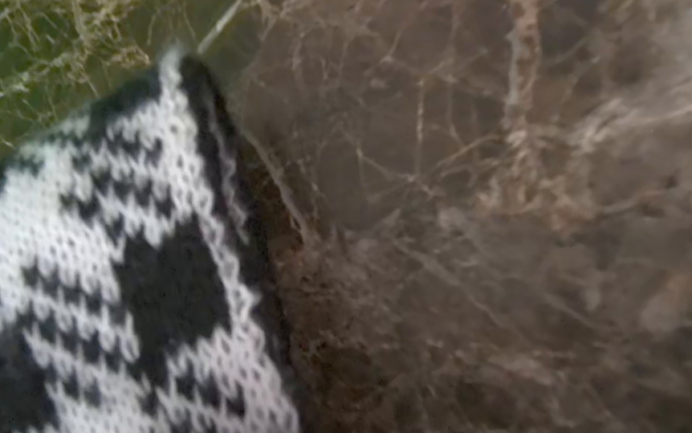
- camera range to pixel column 306, row 300: 12.9 centimeters
- sensor-to-pixel column 346, row 432 distance: 12.0 centimeters
- closer one (pixel column 304, row 26, pixel column 202, row 297): pixel column 202, row 297
- pixel column 306, row 300 / pixel column 437, row 128 distance: 4.8 centimeters
- camera proximity pixel column 121, row 432 vs pixel column 437, row 128: pixel column 121, row 432
